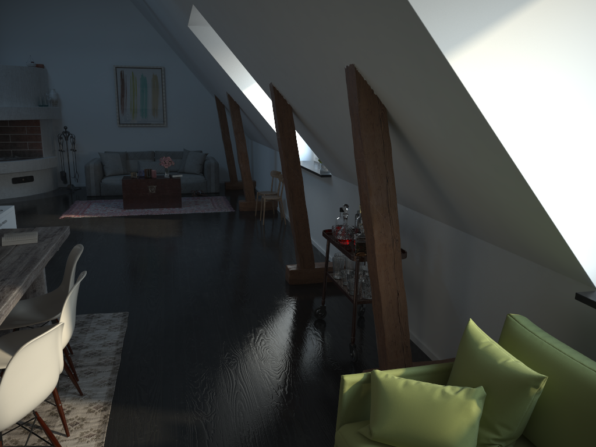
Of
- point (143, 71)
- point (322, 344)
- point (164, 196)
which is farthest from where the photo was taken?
point (143, 71)

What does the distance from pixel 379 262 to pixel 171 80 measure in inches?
352

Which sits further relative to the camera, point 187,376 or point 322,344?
point 322,344

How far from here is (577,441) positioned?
1.70 m

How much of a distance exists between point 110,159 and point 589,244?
29.9 feet

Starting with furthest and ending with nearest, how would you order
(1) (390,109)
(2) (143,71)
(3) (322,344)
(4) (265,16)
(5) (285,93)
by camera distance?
1. (2) (143,71)
2. (5) (285,93)
3. (3) (322,344)
4. (4) (265,16)
5. (1) (390,109)

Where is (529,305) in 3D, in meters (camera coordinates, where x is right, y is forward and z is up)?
(1.13, 2.52, -0.40)

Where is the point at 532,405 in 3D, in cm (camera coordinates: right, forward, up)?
(82, 179, -63)

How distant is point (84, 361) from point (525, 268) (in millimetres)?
2755

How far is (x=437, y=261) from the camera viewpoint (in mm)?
3380

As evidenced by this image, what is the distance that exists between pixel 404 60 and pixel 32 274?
221 centimetres

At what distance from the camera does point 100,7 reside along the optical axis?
393 inches

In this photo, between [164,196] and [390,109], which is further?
[164,196]

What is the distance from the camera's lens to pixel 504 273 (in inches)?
106

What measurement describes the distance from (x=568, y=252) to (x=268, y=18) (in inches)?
83.7

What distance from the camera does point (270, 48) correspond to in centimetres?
361

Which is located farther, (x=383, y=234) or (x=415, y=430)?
(x=383, y=234)

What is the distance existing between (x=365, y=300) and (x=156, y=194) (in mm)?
5759

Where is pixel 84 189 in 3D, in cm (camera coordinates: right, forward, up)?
(-424, 1026, 68)

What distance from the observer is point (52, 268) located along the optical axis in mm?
5336

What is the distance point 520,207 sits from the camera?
6.98 feet

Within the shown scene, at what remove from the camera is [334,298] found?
15.1 ft

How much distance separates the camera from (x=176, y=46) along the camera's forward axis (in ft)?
30.4
